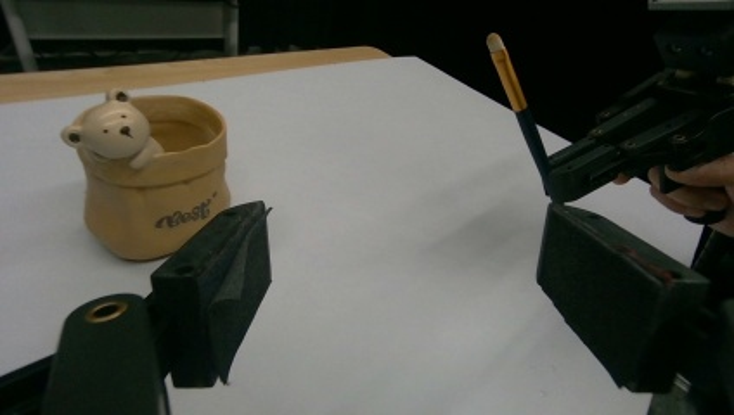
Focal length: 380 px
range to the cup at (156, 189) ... 20.5 cm.
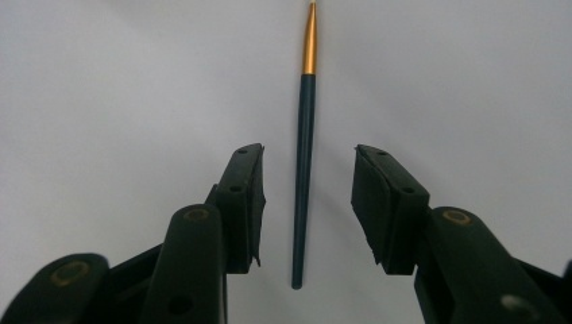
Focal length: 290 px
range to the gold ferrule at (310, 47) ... 14.5 cm.
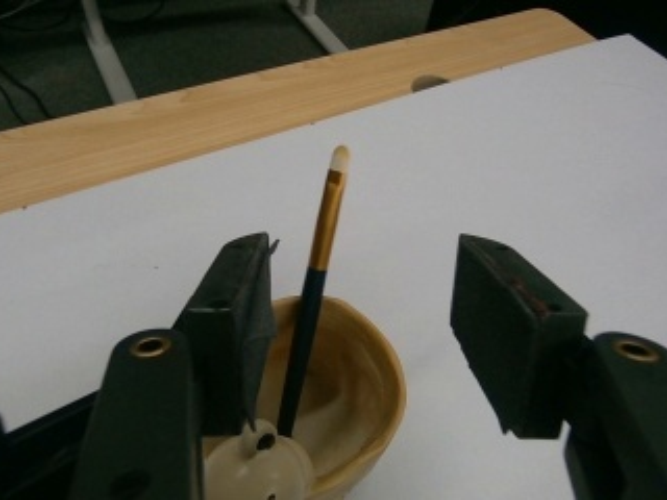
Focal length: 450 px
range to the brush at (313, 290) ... 15.9 cm.
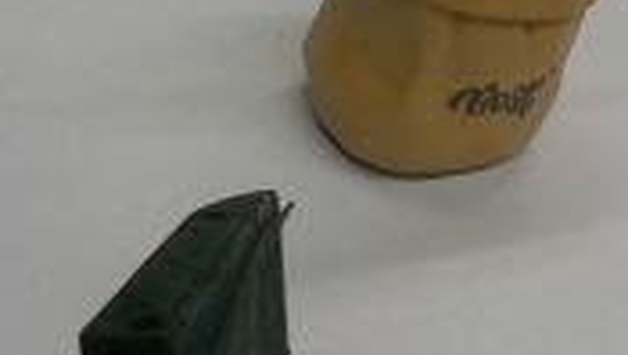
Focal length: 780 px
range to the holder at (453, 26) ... 21.3 cm.
